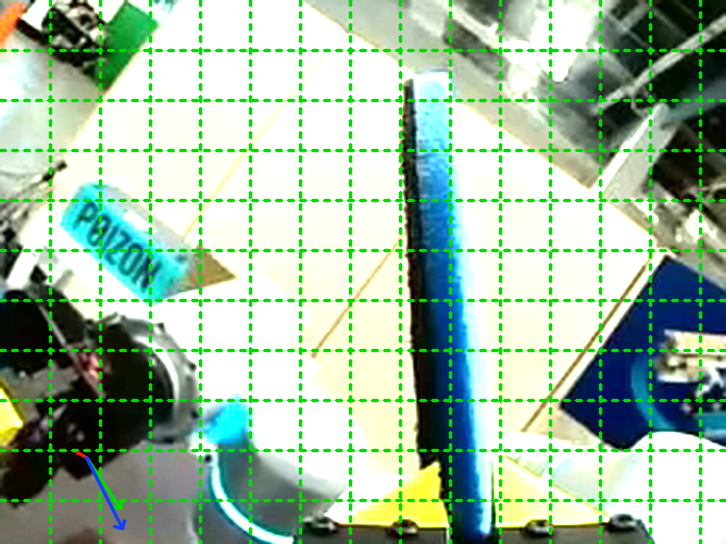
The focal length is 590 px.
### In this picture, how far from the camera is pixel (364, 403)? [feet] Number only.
7.2

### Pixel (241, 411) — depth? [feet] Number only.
1.5

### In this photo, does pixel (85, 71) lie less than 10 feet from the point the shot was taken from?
No.

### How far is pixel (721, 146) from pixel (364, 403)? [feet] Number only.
23.1

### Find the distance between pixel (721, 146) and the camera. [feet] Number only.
22.4

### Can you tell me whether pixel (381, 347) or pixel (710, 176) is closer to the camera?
pixel (381, 347)

